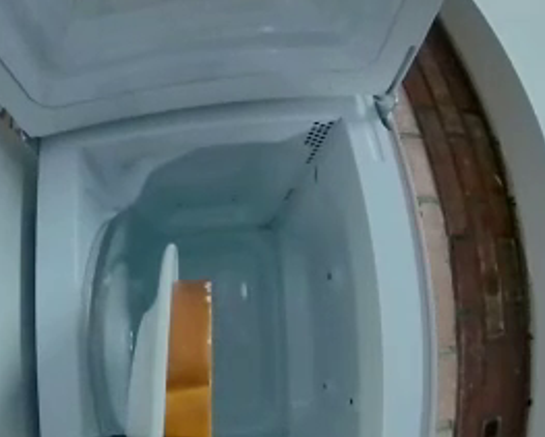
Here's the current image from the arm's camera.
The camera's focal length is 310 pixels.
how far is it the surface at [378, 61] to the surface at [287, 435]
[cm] They're about 40.1 centimetres apart.
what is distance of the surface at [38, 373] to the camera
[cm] I'd estimate 13.1 centimetres.
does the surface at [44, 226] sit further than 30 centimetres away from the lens no
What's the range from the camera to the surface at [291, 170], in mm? 292 millimetres or so.
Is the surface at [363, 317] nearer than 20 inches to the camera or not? yes
